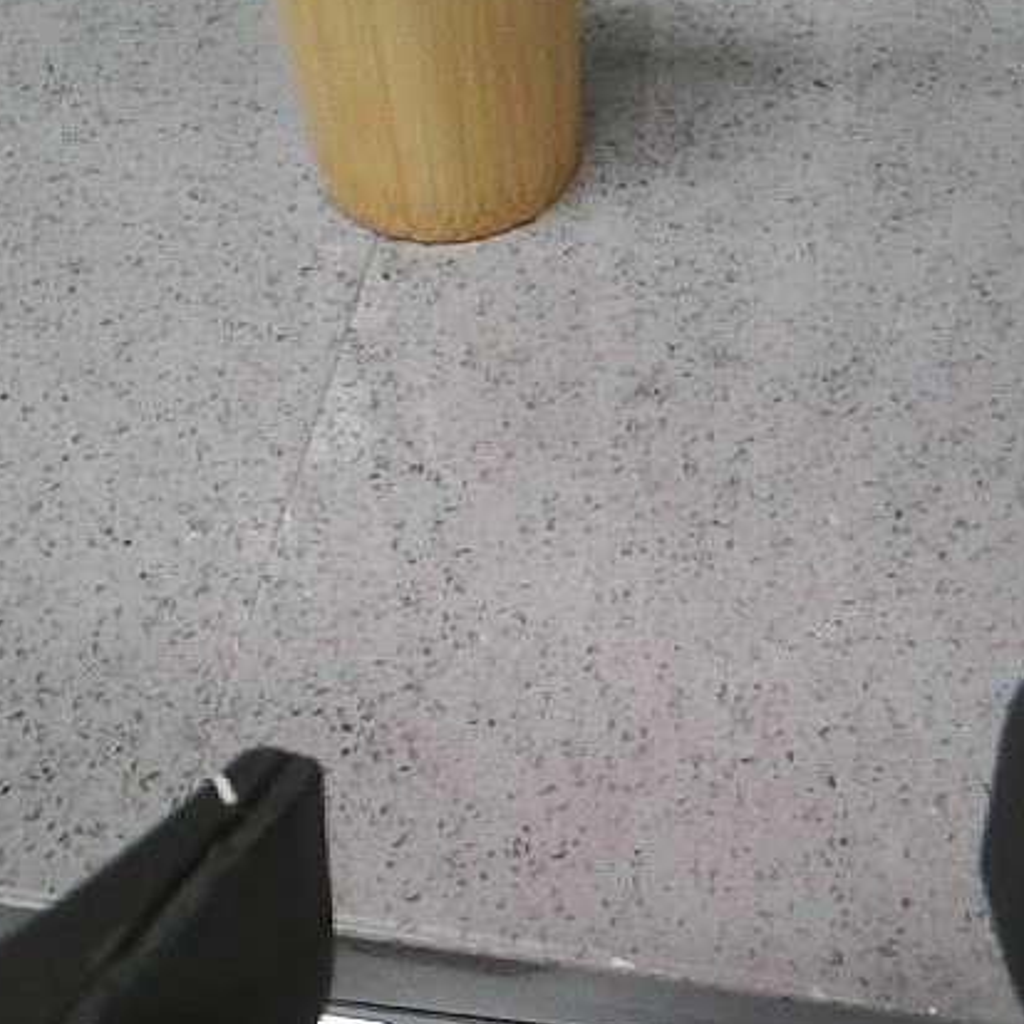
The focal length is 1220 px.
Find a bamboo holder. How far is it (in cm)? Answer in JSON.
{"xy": [427, 35], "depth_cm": 29.1}
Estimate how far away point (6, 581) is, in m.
0.291
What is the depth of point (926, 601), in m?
0.291
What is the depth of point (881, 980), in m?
0.245
